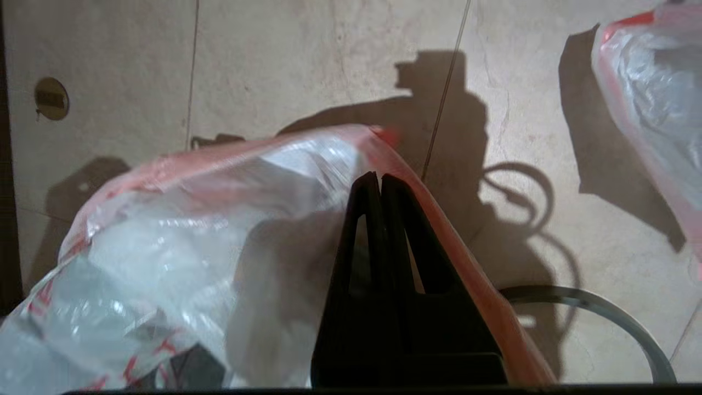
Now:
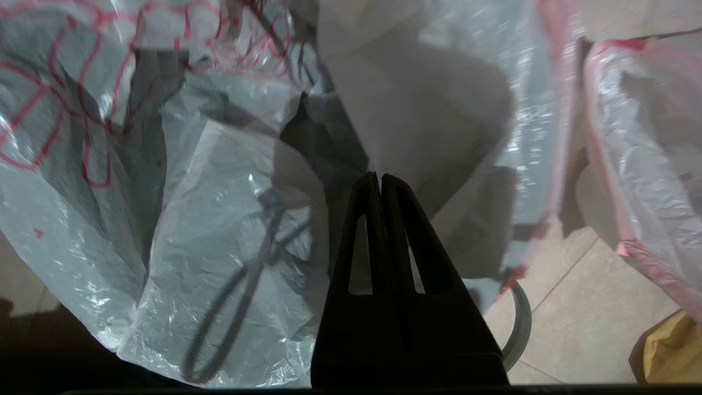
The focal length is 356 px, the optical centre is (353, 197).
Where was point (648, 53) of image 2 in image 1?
[662, 22]
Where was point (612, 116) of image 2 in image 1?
[659, 100]
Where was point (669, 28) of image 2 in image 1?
out of view
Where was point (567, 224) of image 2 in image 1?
[677, 236]
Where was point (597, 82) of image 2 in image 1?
[620, 70]
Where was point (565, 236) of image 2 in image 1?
[680, 252]
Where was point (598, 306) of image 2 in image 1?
out of view
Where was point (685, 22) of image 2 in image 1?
out of view
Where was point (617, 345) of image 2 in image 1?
out of view
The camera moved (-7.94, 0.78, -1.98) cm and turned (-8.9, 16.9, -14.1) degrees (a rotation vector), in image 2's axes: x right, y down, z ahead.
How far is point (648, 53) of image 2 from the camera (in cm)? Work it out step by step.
Same point in image 1: (662, 22)
Lens distortion: small
Without the rotation = (662, 22) rotated by (8.9, -16.9, 14.1) degrees = (558, 52)
Disparity in x = 558 - 648 = -90 px
Pixels from centre = 558 - 353 = 205 px
Depth = (focal length · move right - pixels from centre · move ahead) / disparity = (356 · (-7.94) - 205 · (-1.98)) / (-90) = (-2826.64 - (-405.9)) / (-90) = -2420.74 / (-90) = 26.9 cm
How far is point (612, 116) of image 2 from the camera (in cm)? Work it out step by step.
Same point in image 1: (659, 100)
Lens distortion: small
Without the rotation = (659, 100) rotated by (8.9, -16.9, 14.1) degrees = (535, 118)
Disparity in x = 535 - 612 = -77 px
Pixels from centre = 535 - 353 = 182 px
Depth = (focal length · move right - pixels from centre · move ahead) / disparity = (356 · (-7.94) - 182 · (-1.98)) / (-77) = (-2826.64 - (-360.36)) / (-77) = -2466.28 / (-77) = 32.0 cm
